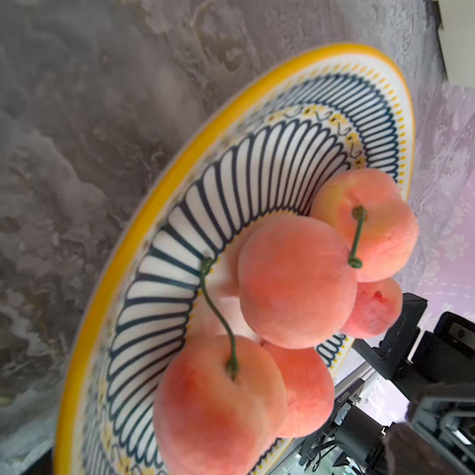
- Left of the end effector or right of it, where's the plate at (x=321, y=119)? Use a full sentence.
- Compared with the jaws, the plate is off to the right.
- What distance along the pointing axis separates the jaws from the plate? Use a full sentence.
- To be level with the plate, the gripper must still advance 68 millimeters.
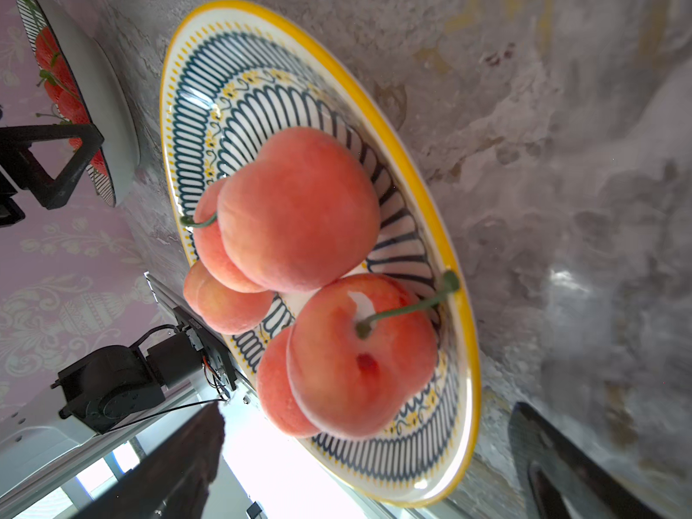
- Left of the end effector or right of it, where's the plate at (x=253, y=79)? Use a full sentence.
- Compared with the jaws, the plate at (x=253, y=79) is off to the left.
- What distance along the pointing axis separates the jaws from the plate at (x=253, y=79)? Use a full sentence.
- To be level with the plate at (x=253, y=79), the gripper must still advance 73 millimeters.
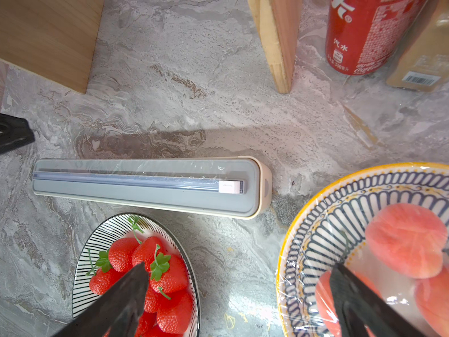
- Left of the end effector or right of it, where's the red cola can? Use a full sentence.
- Compared with the jaws, the red cola can is off to the right.
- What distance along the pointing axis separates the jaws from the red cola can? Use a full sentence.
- To be level with the red cola can, the gripper must still advance 105 millimeters.
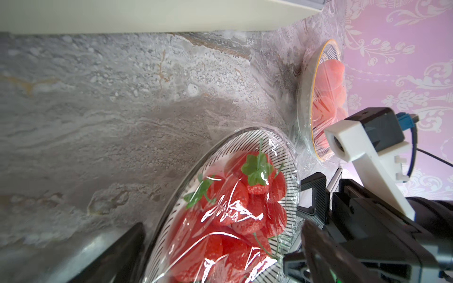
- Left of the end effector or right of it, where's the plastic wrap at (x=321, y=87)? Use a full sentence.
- Compared with the jaws, the plastic wrap at (x=321, y=87) is off to the right.
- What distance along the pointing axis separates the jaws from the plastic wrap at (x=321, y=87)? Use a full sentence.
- To be level with the plastic wrap at (x=321, y=87), the gripper must still advance 214 millimeters.
